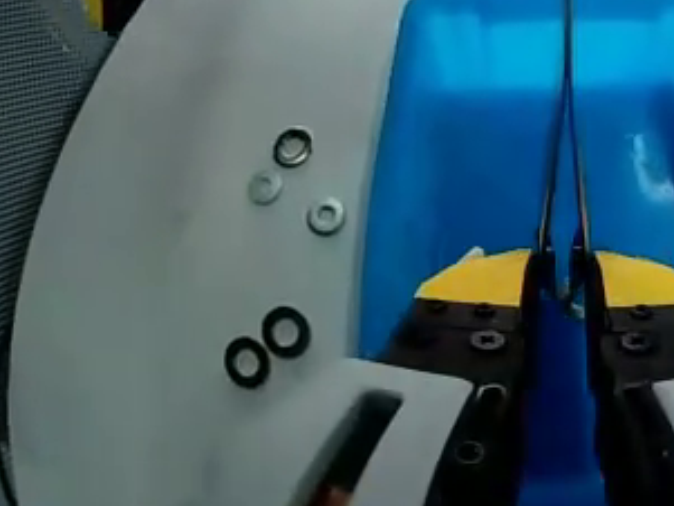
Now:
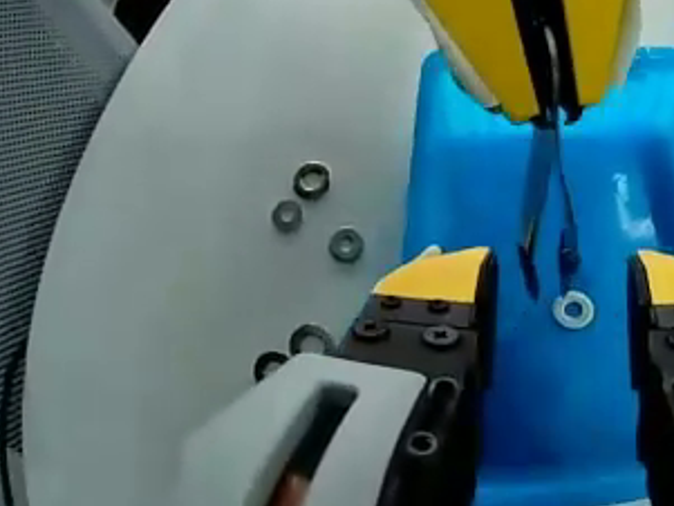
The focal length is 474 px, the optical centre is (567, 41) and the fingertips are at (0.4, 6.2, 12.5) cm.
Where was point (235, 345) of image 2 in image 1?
[211, 331]
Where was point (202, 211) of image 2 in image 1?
[181, 187]
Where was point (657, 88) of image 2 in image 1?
[672, 29]
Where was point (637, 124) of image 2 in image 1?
[650, 71]
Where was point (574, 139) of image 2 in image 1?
[581, 92]
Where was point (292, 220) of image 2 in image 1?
[270, 193]
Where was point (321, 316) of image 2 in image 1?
[298, 296]
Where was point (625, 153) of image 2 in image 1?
[639, 106]
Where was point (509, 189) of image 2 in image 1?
[508, 149]
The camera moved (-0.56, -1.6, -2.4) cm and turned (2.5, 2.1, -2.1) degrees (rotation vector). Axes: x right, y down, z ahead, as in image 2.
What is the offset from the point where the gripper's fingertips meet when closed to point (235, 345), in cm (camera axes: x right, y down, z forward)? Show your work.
Same point in image 1: (211, 331)
Lens distortion: too large to triangulate
Estimated depth ≈ 12.3 cm
Right of the camera ≈ -13.1 cm
Down from the camera ≈ 12.0 cm
From the fingertips = (right, down, depth) - fingertips = (-13.1, 12.0, 12.3) - (0.4, 6.2, 12.5) = (-13.5, 5.8, -0.2) cm
Would closing now pinch that exact spot? no
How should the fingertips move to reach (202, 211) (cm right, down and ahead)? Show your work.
Same point in image 1: (181, 187)
Lens distortion: too large to triangulate
Estimated depth ≈ 16.3 cm
Right of the camera ≈ -17.1 cm
Down from the camera ≈ 8.0 cm
From the fingertips = (right, down, depth) - fingertips = (-17.1, 8.0, 16.3) - (0.4, 6.2, 12.5) = (-17.5, 1.8, 3.8) cm
Would closing now pinch that exact spot? no
